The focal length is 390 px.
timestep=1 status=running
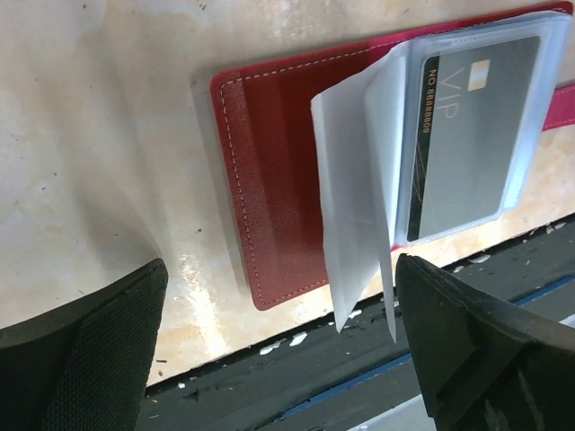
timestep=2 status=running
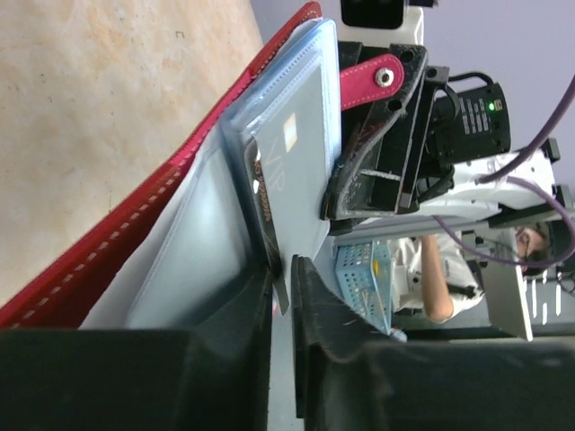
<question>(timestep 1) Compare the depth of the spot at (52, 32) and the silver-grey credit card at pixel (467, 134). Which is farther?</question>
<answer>the silver-grey credit card at pixel (467, 134)</answer>
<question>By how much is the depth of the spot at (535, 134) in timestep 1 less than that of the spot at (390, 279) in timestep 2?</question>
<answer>90.0 cm</answer>
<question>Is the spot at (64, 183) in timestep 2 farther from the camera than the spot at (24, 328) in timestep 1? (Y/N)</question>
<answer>Y</answer>
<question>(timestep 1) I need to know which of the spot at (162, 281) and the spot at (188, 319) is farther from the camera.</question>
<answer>the spot at (188, 319)</answer>
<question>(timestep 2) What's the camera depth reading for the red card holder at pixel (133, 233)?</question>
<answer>9.1 cm</answer>
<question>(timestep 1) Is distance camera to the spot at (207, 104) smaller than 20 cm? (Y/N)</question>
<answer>Y</answer>
